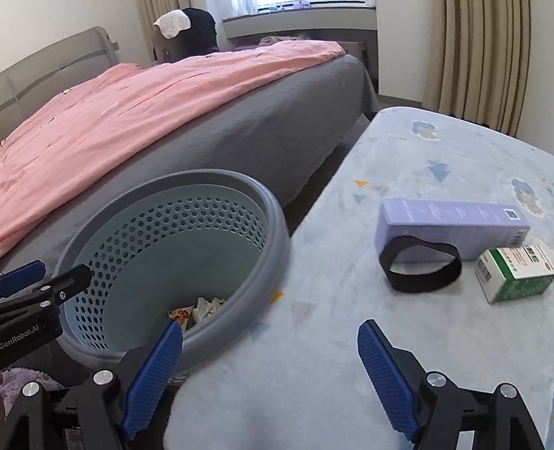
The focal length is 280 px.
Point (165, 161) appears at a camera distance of 0.402 m.
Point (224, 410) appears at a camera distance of 0.145 m.
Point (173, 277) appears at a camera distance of 0.416 m.
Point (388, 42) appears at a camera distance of 1.518 m.
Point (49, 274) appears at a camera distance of 0.257 m.
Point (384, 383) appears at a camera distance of 0.081 m.
